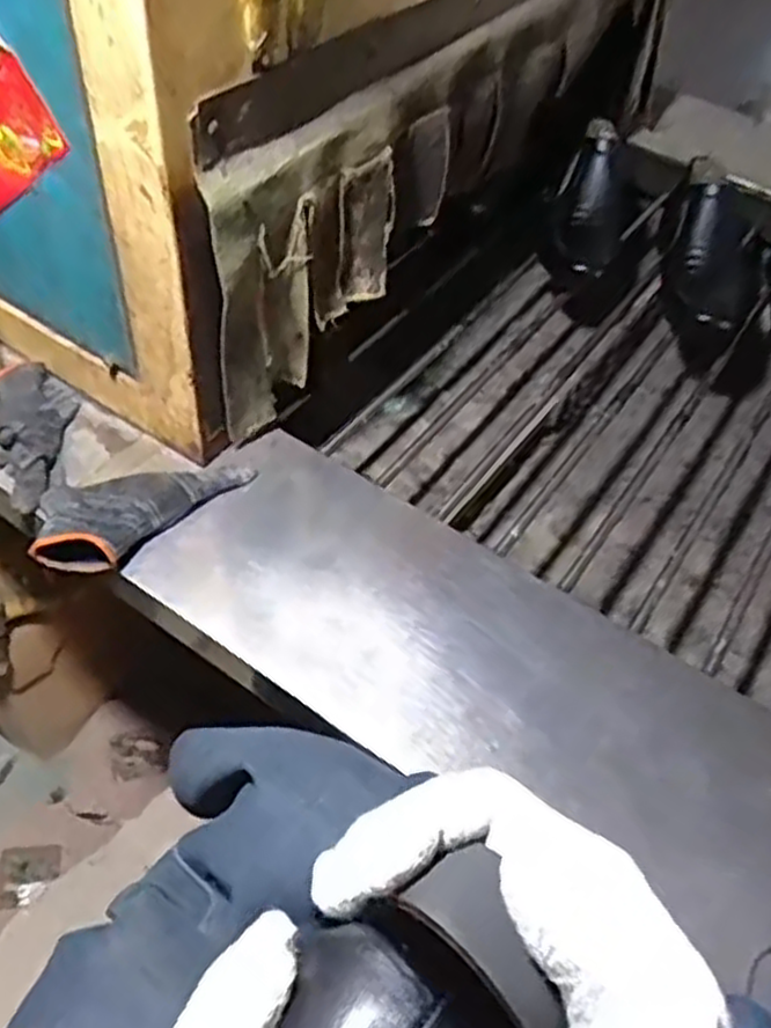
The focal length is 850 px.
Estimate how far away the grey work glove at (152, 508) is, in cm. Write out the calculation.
Edges: (37, 508), (253, 479)
Real span ~ 18.0 cm
Span in pixels = sqrt((253 - 37)**2 + (508 - 479)**2) = 218 px
Distance from the camera = focal length * real span / span in pixels = 850 * 18.0 / 218 = 70.2 cm
